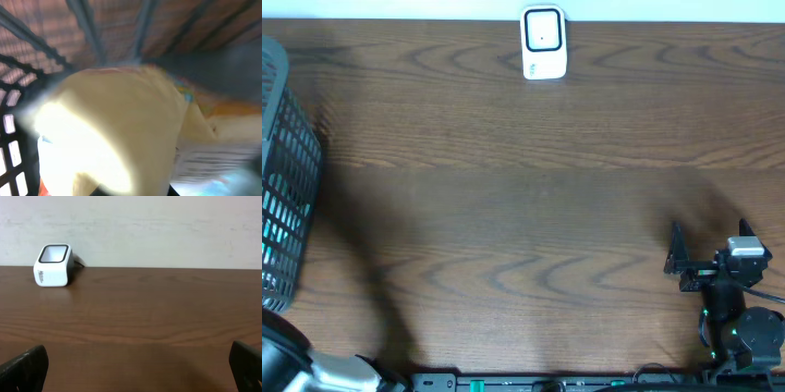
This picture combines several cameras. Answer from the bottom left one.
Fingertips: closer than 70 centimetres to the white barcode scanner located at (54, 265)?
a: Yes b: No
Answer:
a
